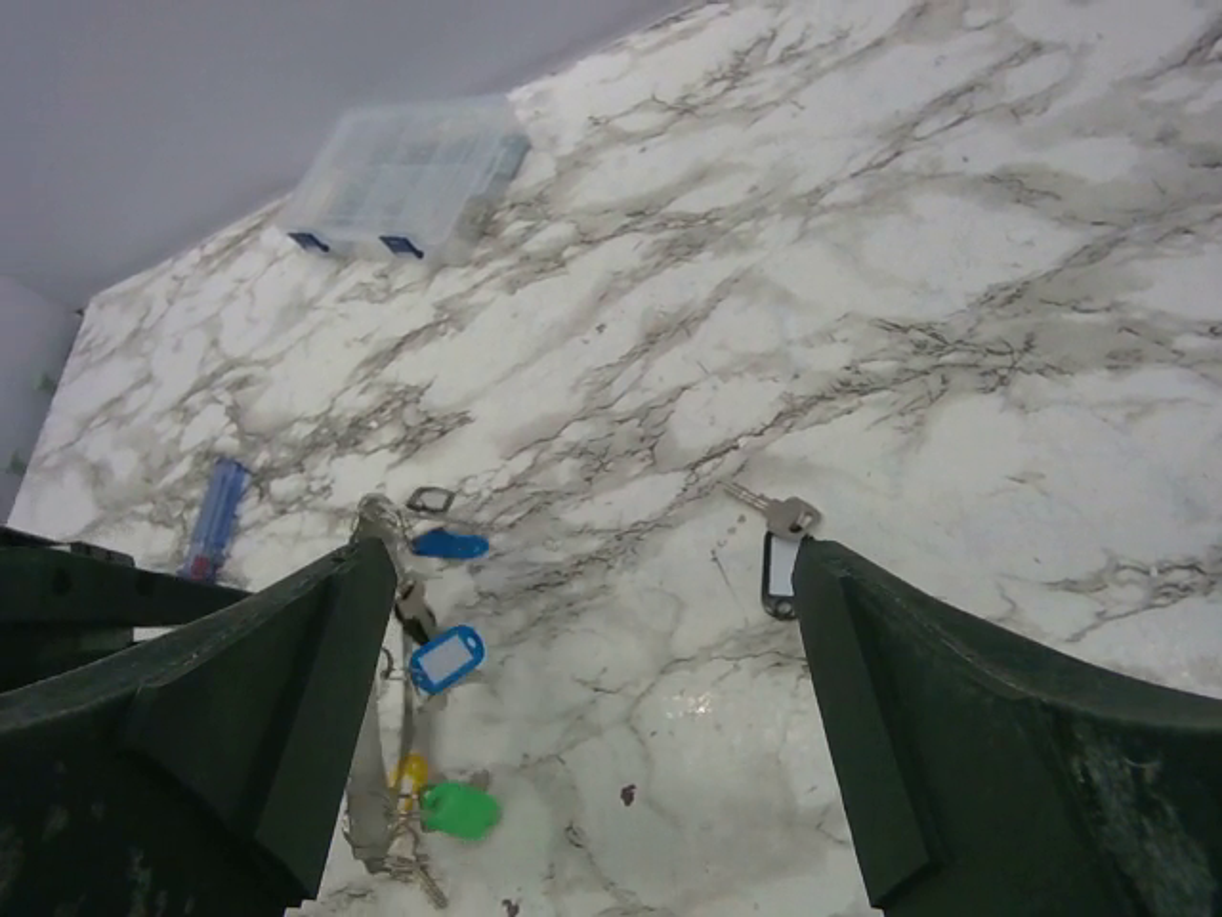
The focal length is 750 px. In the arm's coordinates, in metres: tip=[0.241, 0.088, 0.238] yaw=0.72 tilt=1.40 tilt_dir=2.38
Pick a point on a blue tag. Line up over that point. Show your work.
Blue tag: pixel (451, 654)
Where the gripper would land: (830, 734)
Gap right in the image ≈ -0.156 m
Gap up in the image ≈ 0.039 m
Image right, in the arm's axes = (cos(yaw), sin(yaw)) = (cos(0.72), sin(0.72)) = (0.752, 0.659)
Image up, in the arm's axes = (-sin(yaw), cos(yaw)) = (-0.659, 0.752)
Move = gap right * image right + gap up * image up = -0.156 * (0.752, 0.659) + 0.039 * (-0.659, 0.752) = (-0.143, -0.073) m
Target = tip + move = (0.241, 0.088) + (-0.143, -0.073) = (0.098, 0.015) m
Length of the move = sqrt((-0.143)^2 + (-0.073)^2) = 0.161 m
Lined up before moving (within 0.02 m)? 0.161 >= 0.02, so no
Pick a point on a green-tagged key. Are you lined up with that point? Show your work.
Green-tagged key: pixel (455, 810)
Where the gripper would land: (830, 734)
Gap right in the image ≈ -0.178 m
Gap up in the image ≈ -0.025 m
Image right, in the arm's axes = (cos(yaw), sin(yaw)) = (cos(0.72), sin(0.72)) = (0.752, 0.659)
Image up, in the arm's axes = (-sin(yaw), cos(yaw)) = (-0.659, 0.752)
Move = gap right * image right + gap up * image up = -0.178 * (0.752, 0.659) + (-0.025) * (-0.659, 0.752) = (-0.117, -0.136) m
Target = tip + move = (0.241, 0.088) + (-0.117, -0.136) = (0.124, -0.048) m
Length of the move = sqrt((-0.117)^2 + (-0.136)^2) = 0.179 m
Lined up (within 0.02 m)? 0.179 >= 0.02, so no
